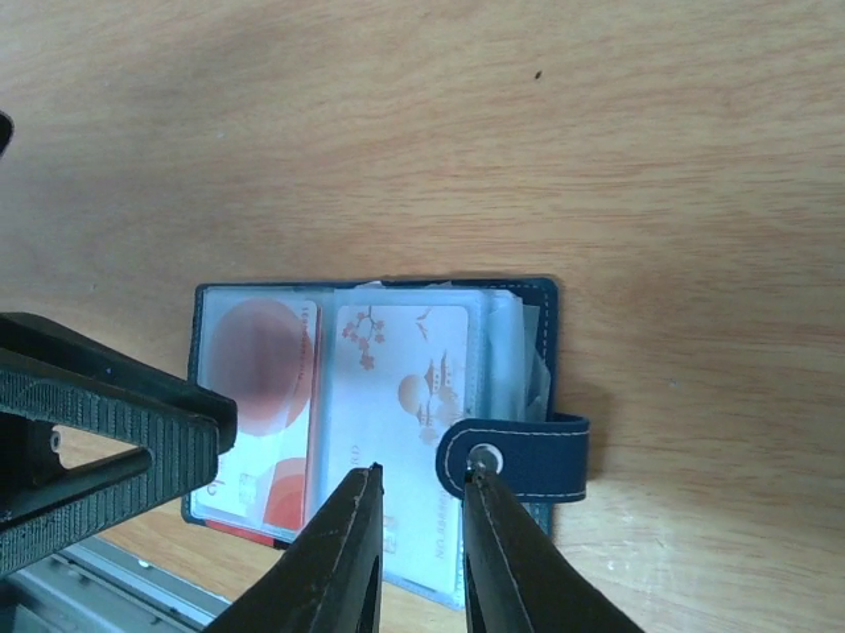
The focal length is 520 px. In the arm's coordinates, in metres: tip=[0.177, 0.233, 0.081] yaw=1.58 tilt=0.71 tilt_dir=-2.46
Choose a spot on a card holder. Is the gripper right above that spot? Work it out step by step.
Card holder: pixel (336, 329)
Spot straight below the gripper: (516, 450)
Offset right in the image ≈ -0.068 m
Offset up in the image ≈ 0.036 m
Image right, in the arm's axes = (cos(yaw), sin(yaw)) = (cos(1.58), sin(1.58)) = (-0.009, 1.000)
Image up, in the arm's axes = (-sin(yaw), cos(yaw)) = (-1.000, -0.009)
Move = offset right × image right + offset up × image up = -0.068 × (-0.009, 1.000) + 0.036 × (-1.000, -0.009) = (-0.035, -0.068) m
Target = tip + move = (0.177, 0.233) + (-0.035, -0.068) = (0.142, 0.165) m
Length of the move = √((-0.035)² + (-0.068)²) = 0.076 m
Lined up (within 0.02 m)? 0.076 ≥ 0.02, so no
